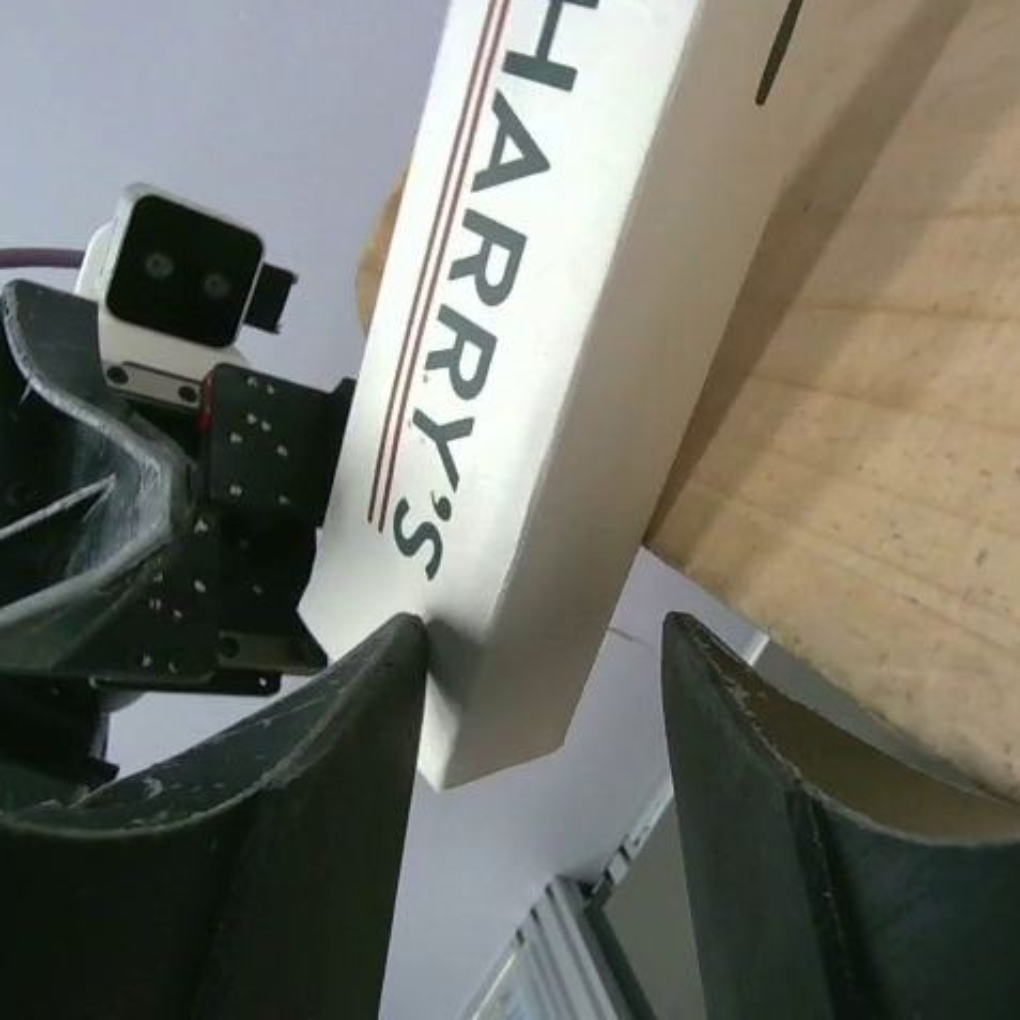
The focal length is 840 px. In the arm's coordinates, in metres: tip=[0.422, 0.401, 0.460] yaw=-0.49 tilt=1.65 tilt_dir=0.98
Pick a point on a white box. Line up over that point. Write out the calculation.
White box: at (599, 163)
Going straight down, the gripper lands at: (543, 627)
Error right in the picture ≈ 0.062 m
Error up in the picture ≈ 0.025 m
Picture right, in the arm's axes = (cos(yaw), sin(yaw)) = (cos(-0.49), sin(-0.49)) = (0.882, -0.471)
Picture up, in the arm's axes = (-sin(yaw), cos(yaw)) = (0.471, 0.882)
Move = error right × picture right + error up × picture up = 0.062 × (0.882, -0.471) + 0.025 × (0.471, 0.882) = (0.066, -0.007) m
Goal = tip + move = (0.422, 0.401) + (0.066, -0.007) = (0.488, 0.394) m
Distance to move = √(0.066² + (-0.007)²) = 0.066 m
Already lined up (within 0.02 m)? 0.066 ≥ 0.02, so no
